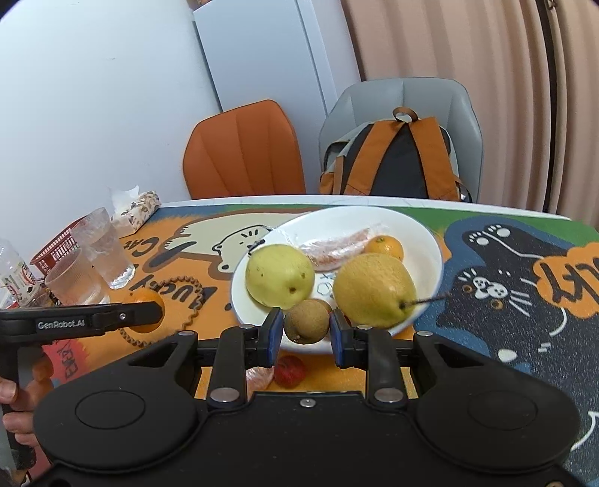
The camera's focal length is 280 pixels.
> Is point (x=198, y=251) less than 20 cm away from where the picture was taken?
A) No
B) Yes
A
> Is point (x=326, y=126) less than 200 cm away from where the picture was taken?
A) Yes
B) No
A
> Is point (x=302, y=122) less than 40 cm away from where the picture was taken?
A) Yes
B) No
B
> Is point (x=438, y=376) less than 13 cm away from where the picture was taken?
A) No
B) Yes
B
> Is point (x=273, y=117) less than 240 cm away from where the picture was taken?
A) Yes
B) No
A
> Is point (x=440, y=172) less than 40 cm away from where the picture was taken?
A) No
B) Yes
A
